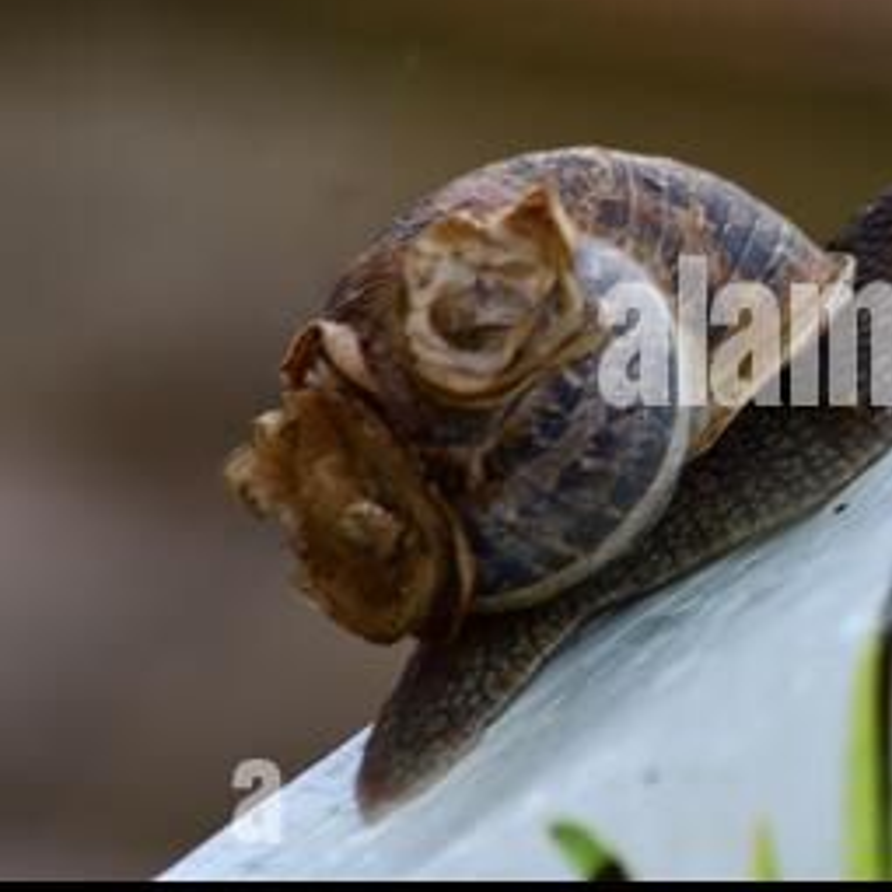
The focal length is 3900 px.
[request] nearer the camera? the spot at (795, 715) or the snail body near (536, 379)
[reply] The spot at (795, 715).
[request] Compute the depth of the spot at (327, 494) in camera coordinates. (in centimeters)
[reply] ~19.3 centimeters.
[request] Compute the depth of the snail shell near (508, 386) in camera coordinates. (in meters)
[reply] ~0.192 meters.
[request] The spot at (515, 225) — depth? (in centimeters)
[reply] ~18.7 centimeters.
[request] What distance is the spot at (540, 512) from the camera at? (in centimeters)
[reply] ~19.6 centimeters.
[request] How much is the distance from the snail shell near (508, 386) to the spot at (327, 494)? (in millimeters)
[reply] ~11 millimeters.
